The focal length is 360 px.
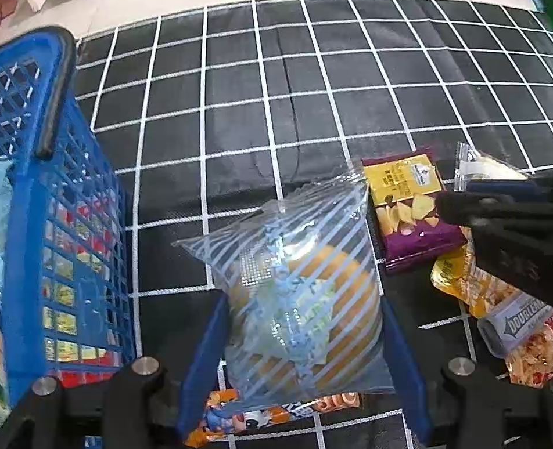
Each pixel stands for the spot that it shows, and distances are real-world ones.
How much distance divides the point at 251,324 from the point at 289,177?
0.484 ft

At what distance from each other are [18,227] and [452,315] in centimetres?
22.4

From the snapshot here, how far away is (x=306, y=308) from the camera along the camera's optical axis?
0.340 ft

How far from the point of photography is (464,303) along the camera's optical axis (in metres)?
0.198

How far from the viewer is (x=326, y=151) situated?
9.62 inches

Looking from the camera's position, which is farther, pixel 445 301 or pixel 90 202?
pixel 445 301

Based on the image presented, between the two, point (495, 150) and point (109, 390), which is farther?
point (495, 150)

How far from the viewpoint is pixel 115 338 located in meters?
0.173

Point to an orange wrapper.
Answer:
(261,413)

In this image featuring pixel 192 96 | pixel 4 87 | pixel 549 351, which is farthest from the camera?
pixel 192 96

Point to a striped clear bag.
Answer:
(296,274)

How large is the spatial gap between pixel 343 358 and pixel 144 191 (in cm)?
18.9

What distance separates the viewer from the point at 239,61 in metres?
0.284

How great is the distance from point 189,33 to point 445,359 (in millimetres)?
342

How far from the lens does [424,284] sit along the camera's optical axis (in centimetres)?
20.5

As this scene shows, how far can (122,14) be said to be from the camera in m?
1.020

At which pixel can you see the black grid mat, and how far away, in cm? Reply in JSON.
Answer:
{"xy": [354, 76], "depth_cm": 27.1}

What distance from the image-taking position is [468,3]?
1.031ft

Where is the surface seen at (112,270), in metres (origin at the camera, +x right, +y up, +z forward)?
(-0.092, -0.027, 0.186)

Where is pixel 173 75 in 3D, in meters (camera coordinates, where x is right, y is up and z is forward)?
(-0.092, 0.129, 0.283)
